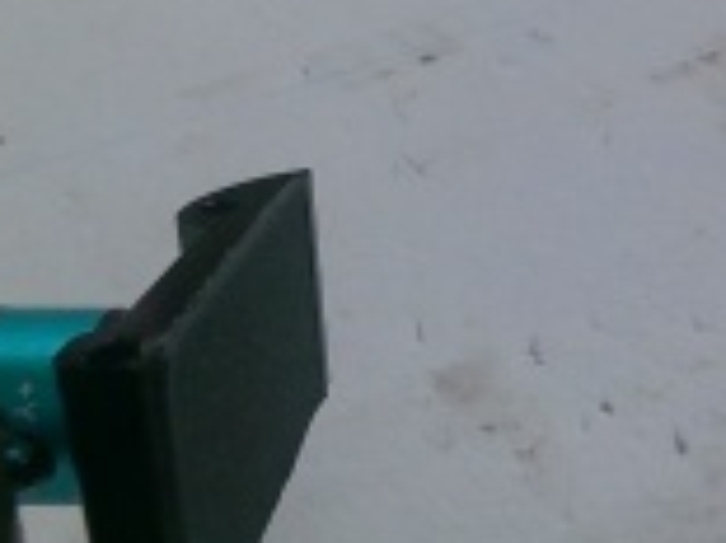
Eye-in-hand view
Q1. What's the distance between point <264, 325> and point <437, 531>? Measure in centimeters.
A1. 7.4cm.

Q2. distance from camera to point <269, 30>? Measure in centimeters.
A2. 25.2cm.

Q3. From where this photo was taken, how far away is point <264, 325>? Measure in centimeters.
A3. 9.5cm.

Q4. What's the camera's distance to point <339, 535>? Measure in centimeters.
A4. 15.6cm.

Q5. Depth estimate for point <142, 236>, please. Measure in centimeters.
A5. 20.1cm.

